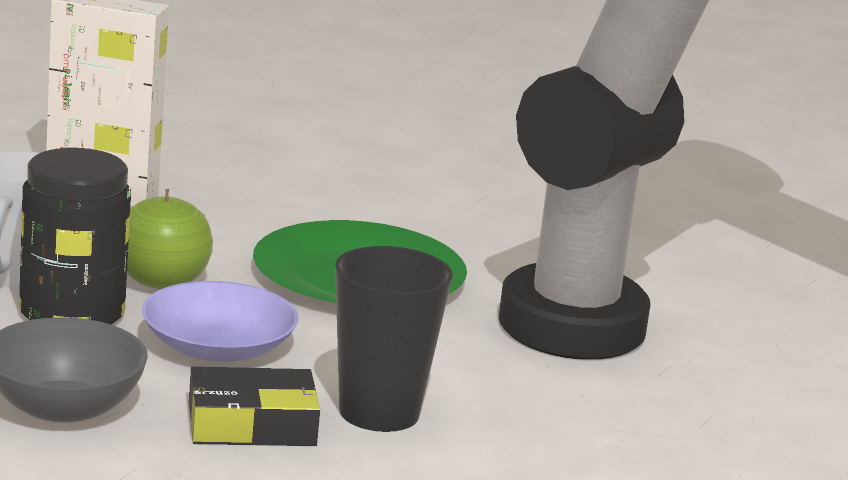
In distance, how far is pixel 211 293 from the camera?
5.459ft

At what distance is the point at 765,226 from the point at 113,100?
1.979ft

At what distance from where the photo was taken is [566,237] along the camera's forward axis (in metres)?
1.654

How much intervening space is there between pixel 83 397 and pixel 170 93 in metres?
0.736

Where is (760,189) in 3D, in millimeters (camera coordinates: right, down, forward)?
(322, -48, 2057)

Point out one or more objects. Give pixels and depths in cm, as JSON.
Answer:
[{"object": "bowl", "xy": [219, 319], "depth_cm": 165.5}, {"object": "jar", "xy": [75, 236], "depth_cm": 158.2}]

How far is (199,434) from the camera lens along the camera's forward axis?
1.475 metres

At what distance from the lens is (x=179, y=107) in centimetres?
210.7

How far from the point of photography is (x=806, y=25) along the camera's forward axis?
8.533 ft

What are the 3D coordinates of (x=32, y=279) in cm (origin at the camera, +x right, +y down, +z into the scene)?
(-29.3, 3.0, 160.6)

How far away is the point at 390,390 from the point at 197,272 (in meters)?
0.256

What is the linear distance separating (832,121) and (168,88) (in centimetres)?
69.8

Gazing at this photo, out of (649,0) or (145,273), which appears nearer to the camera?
(649,0)

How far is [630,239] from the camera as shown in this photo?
190.6 cm

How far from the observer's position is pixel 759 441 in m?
1.567

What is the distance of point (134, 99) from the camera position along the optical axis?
1822mm

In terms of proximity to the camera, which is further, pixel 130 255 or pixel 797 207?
pixel 797 207

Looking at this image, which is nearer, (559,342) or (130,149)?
(559,342)
